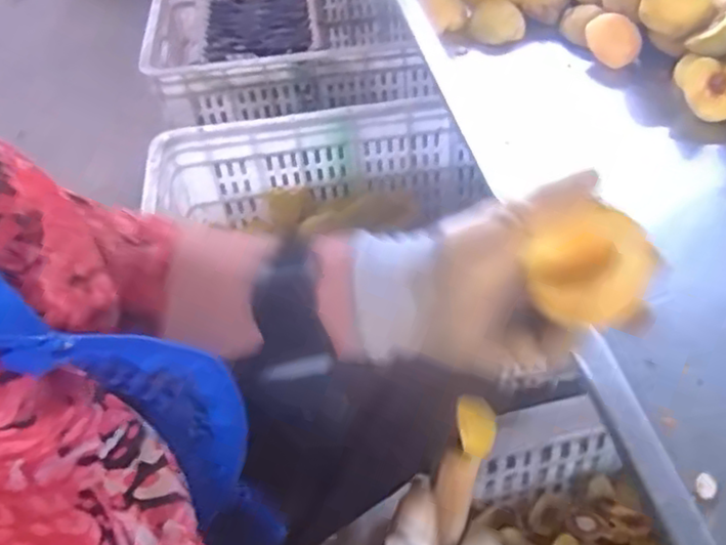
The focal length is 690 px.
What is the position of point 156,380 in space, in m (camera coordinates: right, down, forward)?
(-0.085, 0.044, 0.299)

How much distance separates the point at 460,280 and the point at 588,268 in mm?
71

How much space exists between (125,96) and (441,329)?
1761mm

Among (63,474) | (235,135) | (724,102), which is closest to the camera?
(63,474)

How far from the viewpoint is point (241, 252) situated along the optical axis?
0.382 meters

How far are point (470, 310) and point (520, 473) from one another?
1.106 ft

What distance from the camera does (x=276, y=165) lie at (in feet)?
3.104

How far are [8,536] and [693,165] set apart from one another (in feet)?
1.923

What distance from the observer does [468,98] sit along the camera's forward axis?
2.341 ft

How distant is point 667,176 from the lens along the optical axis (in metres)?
0.599

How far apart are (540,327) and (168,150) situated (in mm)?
674

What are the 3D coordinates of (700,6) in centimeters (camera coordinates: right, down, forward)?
(34.8, -27.3, 65.8)

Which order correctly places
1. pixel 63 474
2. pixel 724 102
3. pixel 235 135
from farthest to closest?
pixel 235 135 > pixel 724 102 > pixel 63 474

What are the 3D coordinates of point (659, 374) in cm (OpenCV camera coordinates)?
(20.8, 7.0, 47.2)

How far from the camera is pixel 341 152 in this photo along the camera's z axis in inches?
37.45

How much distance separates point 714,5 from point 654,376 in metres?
0.455

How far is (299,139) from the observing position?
0.922 m

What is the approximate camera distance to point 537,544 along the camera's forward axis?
640 mm

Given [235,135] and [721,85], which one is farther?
[235,135]

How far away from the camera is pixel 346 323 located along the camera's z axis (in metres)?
0.370

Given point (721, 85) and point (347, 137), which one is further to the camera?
point (347, 137)

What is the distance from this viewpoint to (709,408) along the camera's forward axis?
0.457 m
